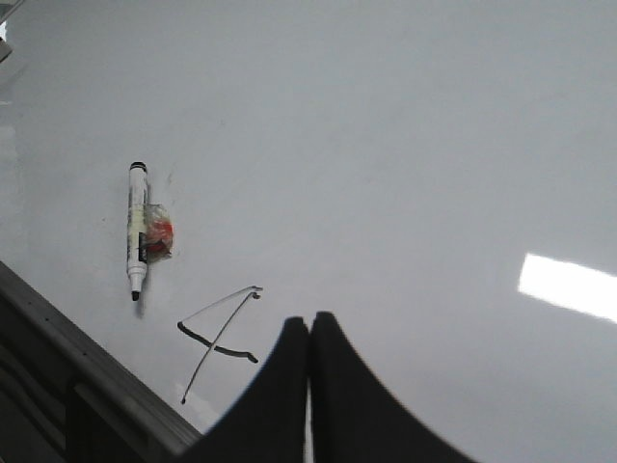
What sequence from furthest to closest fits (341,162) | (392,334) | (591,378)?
(341,162), (392,334), (591,378)

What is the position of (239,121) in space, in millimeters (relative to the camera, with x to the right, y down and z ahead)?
(-70, -97, 456)

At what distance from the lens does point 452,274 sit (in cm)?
29.9

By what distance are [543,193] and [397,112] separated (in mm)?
132

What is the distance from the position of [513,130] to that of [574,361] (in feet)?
0.52

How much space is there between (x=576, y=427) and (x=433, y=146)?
0.20 m

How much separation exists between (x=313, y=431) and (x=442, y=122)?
0.30 m

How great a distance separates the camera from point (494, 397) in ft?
0.84

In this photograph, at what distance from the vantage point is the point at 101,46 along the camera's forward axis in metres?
0.64

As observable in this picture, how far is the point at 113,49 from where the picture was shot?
62.1cm

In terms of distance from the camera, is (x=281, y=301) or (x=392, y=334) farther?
(x=281, y=301)

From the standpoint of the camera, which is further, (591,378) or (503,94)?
(503,94)

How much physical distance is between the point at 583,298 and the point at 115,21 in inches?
26.07

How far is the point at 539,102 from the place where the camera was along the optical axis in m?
0.34

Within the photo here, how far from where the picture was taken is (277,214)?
379mm

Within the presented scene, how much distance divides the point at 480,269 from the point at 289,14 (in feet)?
1.17

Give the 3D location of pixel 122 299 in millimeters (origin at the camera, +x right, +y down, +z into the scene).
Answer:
(-156, 64, 392)

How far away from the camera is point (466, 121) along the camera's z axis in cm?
35.2

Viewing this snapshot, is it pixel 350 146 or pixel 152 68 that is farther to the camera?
pixel 152 68

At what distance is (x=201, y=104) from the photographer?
492 millimetres

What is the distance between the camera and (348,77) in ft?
1.40

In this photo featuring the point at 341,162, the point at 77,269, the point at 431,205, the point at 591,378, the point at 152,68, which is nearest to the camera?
the point at 591,378

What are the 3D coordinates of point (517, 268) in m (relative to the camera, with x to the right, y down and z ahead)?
(0.123, 0.028, 0.285)
